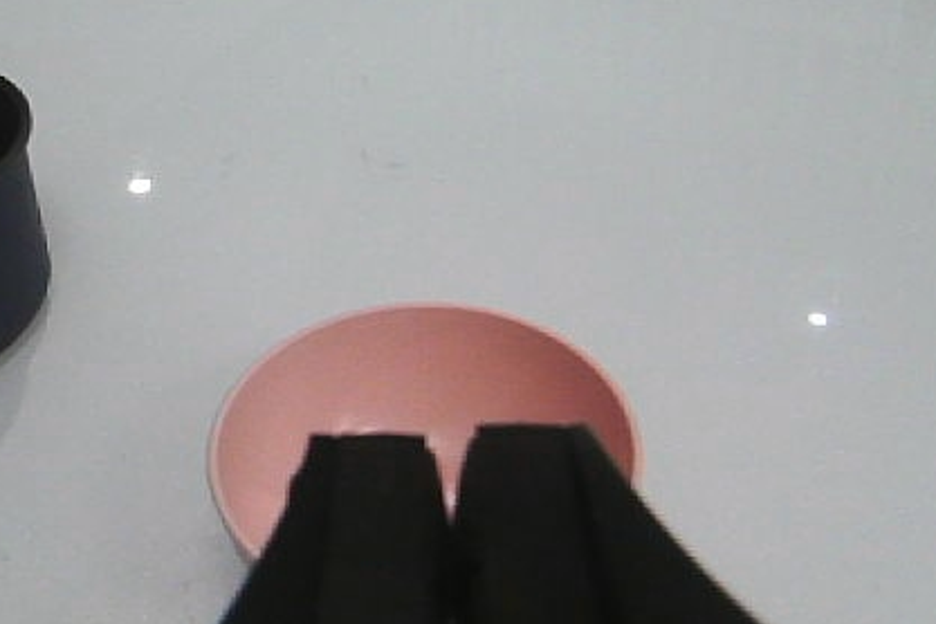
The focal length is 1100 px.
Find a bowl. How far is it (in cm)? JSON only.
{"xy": [434, 371], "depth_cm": 41.0}
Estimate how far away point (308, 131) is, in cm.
63.6
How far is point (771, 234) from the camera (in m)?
0.547
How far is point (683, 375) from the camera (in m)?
0.457
